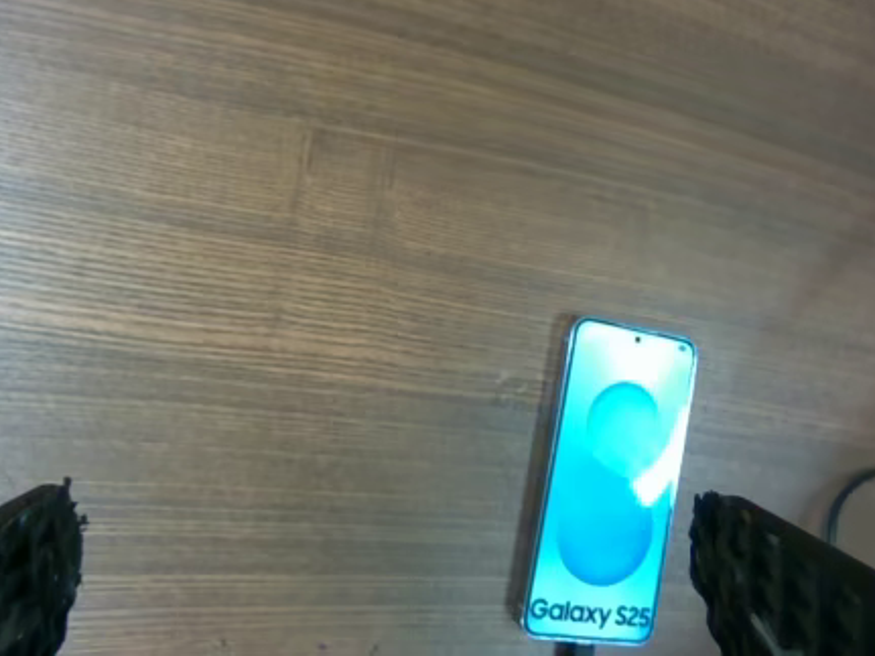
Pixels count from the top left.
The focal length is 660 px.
L/R of the phone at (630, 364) w.r.t. gripper - right
the phone distance along gripper axis - 19.3cm
